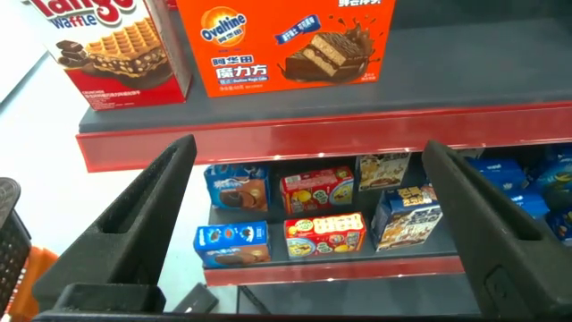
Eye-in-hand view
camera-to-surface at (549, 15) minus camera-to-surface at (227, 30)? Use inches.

About 4.7 inches

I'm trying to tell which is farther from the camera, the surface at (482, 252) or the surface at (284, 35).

The surface at (284, 35)

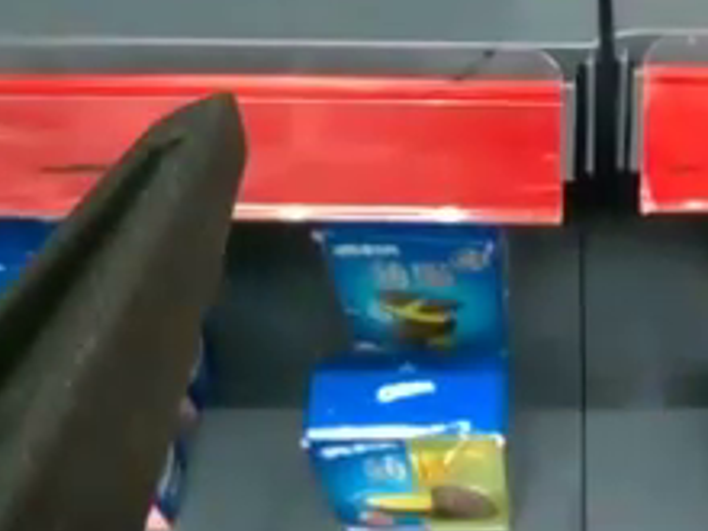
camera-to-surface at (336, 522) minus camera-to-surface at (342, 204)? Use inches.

About 14.0 inches

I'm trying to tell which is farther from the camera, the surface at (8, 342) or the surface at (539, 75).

The surface at (539, 75)

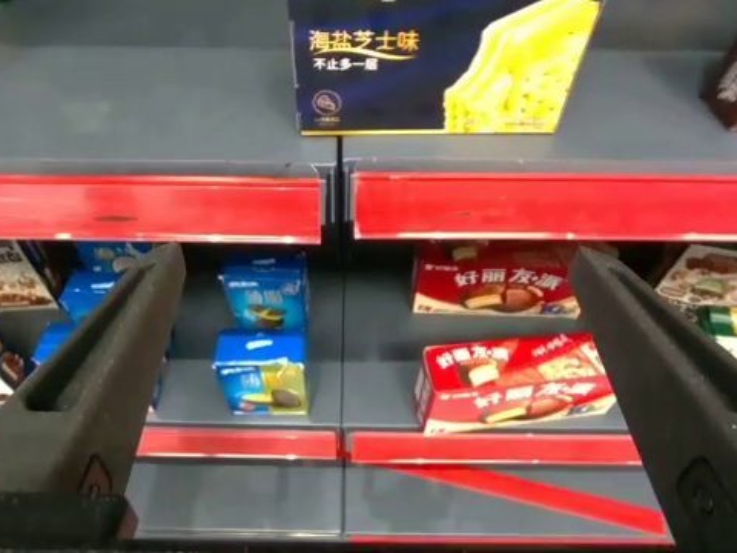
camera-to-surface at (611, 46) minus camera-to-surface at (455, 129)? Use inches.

About 2.9 inches

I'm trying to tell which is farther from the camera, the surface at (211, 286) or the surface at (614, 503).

The surface at (614, 503)

